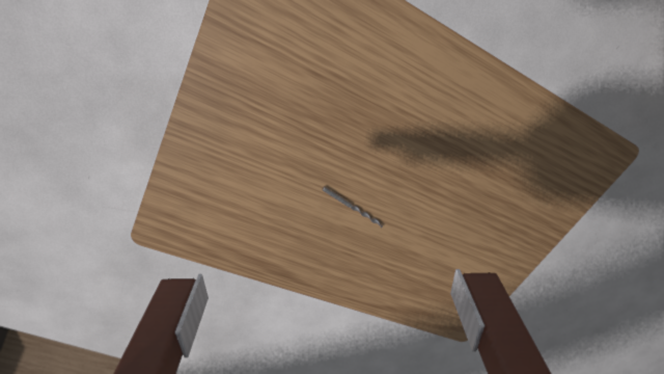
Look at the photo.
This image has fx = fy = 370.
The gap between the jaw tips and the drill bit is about 13 cm.
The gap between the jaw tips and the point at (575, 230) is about 25 cm.
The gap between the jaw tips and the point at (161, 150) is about 15 cm.
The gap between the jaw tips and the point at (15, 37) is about 19 cm.
